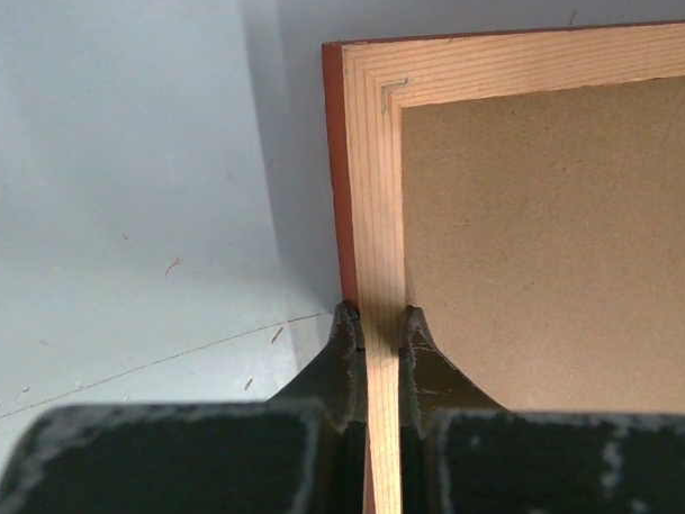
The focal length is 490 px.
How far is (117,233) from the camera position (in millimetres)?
125

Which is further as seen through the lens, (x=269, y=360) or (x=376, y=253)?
(x=269, y=360)

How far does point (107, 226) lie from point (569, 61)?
0.123 m

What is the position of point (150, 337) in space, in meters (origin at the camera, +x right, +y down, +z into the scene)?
(-0.053, 0.022, 0.140)

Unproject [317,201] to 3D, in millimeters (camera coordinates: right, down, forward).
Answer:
(-6, -15, 136)

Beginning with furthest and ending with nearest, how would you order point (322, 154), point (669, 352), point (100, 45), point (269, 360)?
point (669, 352)
point (269, 360)
point (322, 154)
point (100, 45)

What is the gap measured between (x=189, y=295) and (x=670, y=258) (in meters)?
0.175

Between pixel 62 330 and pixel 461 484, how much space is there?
0.420 feet

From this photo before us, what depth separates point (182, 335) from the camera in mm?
142

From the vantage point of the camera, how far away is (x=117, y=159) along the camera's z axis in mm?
118

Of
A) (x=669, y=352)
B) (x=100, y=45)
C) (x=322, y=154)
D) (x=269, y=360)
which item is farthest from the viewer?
(x=669, y=352)

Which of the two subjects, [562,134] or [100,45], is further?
[562,134]

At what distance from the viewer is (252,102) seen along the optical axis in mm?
121

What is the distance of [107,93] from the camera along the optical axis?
0.367 ft

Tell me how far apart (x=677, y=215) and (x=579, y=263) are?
0.045m

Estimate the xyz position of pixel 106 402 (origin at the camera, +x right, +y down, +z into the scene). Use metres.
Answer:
(-0.066, 0.041, 0.144)

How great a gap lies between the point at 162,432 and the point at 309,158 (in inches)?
4.05

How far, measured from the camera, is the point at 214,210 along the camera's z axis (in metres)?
0.129

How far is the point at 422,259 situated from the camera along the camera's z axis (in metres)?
0.144

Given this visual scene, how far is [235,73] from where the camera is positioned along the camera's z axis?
0.383ft

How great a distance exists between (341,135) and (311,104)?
0.015 meters

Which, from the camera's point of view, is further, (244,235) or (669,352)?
(669,352)

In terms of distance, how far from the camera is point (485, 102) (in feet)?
0.421
